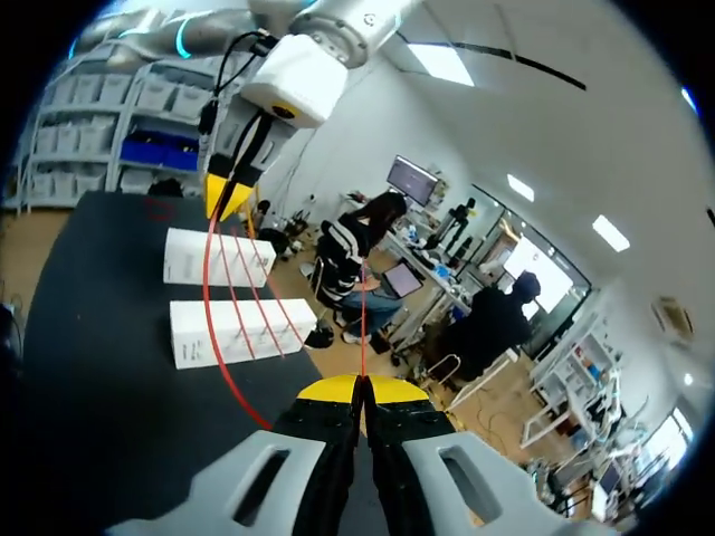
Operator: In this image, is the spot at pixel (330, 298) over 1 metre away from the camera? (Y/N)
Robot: Y
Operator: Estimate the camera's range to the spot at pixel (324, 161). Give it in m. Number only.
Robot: 2.76
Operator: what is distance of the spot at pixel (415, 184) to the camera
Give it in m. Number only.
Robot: 2.40
